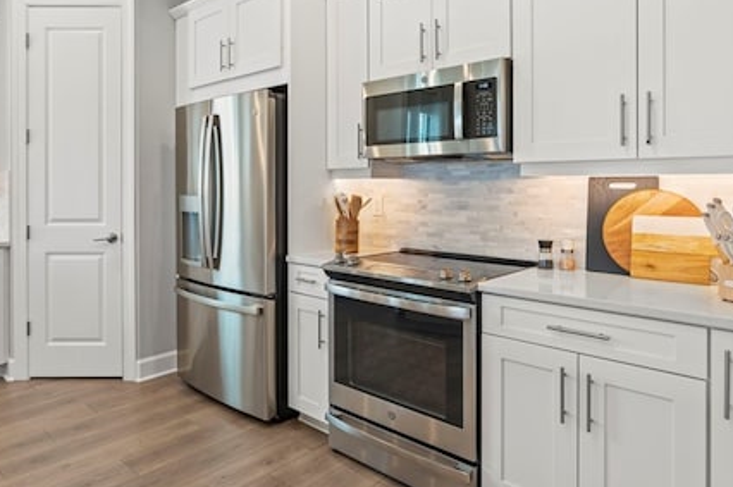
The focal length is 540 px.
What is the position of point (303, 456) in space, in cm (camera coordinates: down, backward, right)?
(104, -267, -32)

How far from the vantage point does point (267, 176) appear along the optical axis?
2907mm

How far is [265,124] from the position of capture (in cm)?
289

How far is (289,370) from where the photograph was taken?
3029 millimetres

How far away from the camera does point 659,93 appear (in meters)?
2.00

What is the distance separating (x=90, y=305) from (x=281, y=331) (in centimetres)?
149

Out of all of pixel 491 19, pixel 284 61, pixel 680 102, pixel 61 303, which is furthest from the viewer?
pixel 61 303

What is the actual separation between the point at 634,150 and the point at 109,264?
3.12 m

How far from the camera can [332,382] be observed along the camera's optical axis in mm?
2714

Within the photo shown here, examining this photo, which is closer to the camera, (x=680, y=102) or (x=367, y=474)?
(x=680, y=102)

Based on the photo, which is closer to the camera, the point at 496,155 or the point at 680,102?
the point at 680,102

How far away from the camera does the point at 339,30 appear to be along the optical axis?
2998 mm

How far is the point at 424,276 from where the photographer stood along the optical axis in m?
2.36

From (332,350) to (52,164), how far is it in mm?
2340

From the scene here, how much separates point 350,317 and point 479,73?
125 centimetres

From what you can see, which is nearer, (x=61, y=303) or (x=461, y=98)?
(x=461, y=98)

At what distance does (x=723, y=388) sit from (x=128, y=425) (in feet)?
8.80

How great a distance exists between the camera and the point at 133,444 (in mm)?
2683

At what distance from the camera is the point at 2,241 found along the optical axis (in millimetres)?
3444

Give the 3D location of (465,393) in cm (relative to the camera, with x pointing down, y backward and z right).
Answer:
(59, -222, 38)

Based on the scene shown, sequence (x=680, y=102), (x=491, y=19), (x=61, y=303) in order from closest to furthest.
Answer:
1. (x=680, y=102)
2. (x=491, y=19)
3. (x=61, y=303)

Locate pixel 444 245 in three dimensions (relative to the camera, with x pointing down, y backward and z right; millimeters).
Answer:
(6, -2992, 409)

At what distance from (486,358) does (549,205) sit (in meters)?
0.84
